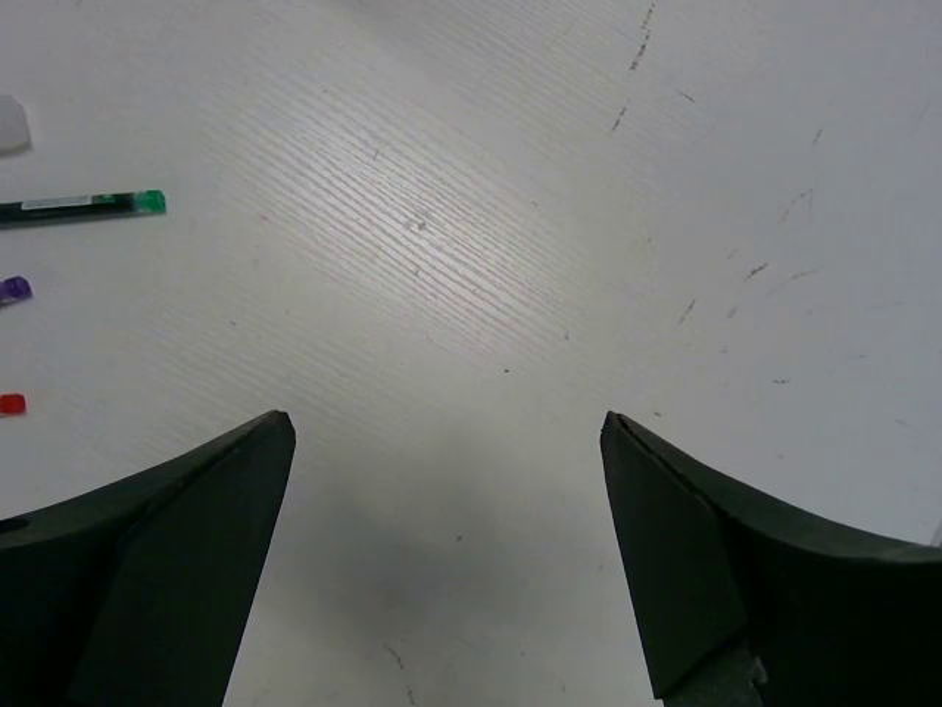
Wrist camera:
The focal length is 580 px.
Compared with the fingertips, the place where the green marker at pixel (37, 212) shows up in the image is higher.
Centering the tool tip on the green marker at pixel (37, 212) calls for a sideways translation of 19.3 cm left.
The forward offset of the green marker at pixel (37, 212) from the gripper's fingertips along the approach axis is 13.5 cm.
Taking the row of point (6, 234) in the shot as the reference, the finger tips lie below it.
